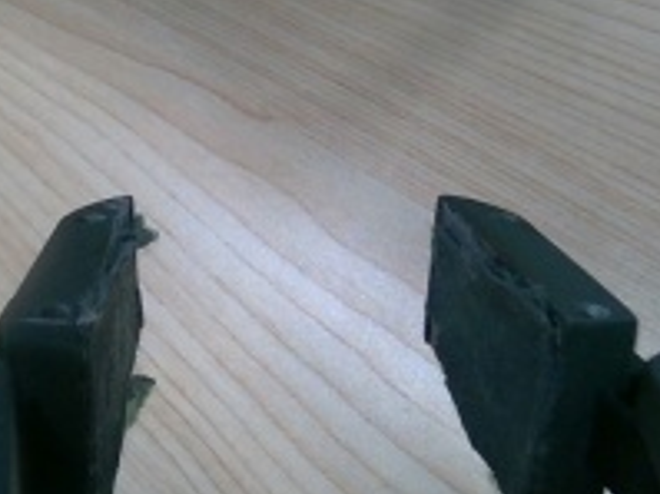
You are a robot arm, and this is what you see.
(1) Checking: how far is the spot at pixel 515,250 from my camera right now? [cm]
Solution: 8.7 cm
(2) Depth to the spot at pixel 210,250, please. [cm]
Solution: 18.8 cm
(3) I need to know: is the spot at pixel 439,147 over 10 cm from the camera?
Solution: Yes
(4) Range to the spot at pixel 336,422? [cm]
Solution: 16.4 cm
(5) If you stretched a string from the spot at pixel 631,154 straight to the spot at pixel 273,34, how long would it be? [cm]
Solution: 10.3 cm
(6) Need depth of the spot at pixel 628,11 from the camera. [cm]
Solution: 19.6 cm
